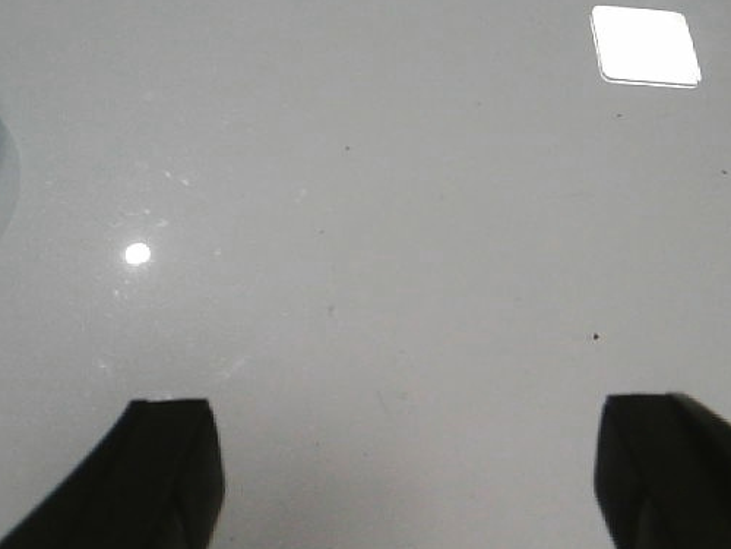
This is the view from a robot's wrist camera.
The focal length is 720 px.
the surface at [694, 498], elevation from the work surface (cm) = 27.8
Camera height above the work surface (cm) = 36.3
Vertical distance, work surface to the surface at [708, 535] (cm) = 28.2
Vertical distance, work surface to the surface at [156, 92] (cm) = 0.0
